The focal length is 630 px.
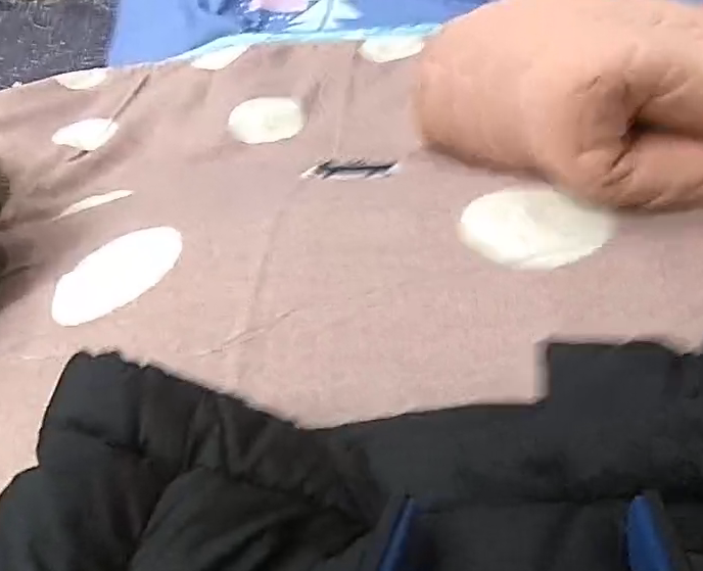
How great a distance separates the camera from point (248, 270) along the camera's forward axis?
0.27m

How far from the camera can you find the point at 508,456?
0.474 ft

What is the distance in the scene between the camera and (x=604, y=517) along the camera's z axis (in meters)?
0.12

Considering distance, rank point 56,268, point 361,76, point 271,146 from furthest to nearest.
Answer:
point 361,76 > point 271,146 > point 56,268

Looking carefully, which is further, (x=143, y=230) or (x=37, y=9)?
(x=37, y=9)

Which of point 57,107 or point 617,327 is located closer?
point 617,327

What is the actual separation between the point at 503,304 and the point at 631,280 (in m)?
0.06

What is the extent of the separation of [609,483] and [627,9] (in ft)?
0.93

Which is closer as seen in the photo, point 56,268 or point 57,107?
point 56,268

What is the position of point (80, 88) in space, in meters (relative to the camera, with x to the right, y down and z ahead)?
(-0.331, -0.231, 0.672)

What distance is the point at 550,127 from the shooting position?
26.8 cm

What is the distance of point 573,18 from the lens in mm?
307

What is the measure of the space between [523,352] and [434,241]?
7.5 centimetres

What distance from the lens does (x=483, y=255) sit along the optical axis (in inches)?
10.27

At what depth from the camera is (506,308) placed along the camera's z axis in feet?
0.77

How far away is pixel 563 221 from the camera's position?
0.28m

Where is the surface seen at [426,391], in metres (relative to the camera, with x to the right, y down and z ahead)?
(0.025, 0.035, 0.208)

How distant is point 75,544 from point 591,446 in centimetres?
12.9

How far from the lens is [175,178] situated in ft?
1.65

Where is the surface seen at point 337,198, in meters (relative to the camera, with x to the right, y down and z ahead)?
(-0.008, -0.043, 0.316)

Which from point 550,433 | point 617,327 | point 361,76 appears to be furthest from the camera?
point 361,76

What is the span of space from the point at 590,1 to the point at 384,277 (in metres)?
0.21

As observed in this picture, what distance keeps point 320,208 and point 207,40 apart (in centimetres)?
59.9
